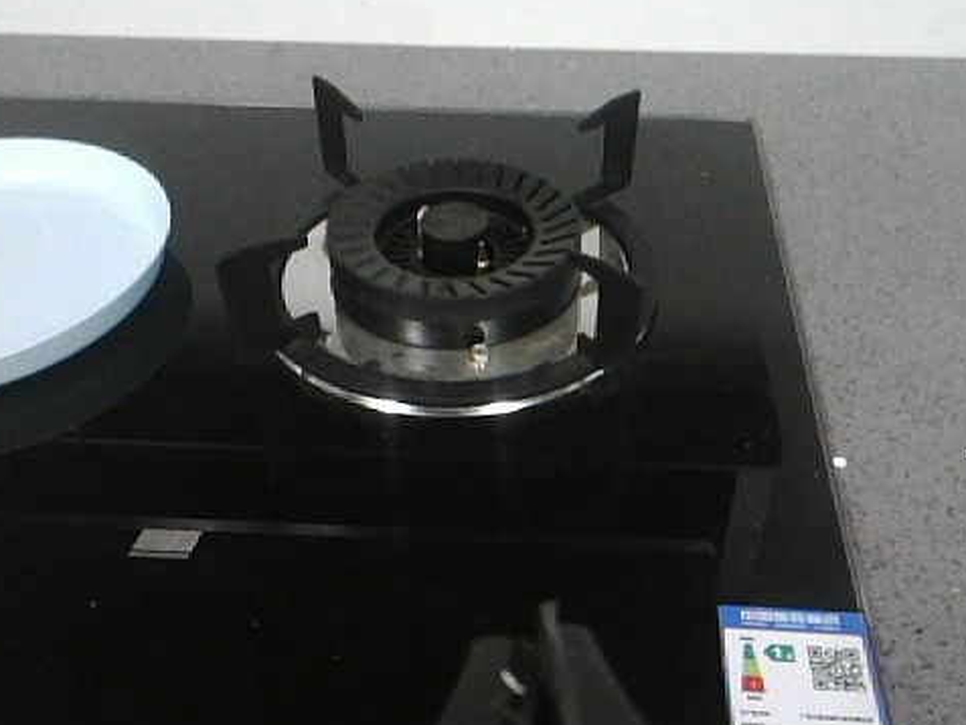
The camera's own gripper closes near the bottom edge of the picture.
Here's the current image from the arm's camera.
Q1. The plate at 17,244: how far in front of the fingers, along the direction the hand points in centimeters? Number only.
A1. 37.1

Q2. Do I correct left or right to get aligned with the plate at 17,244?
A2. left

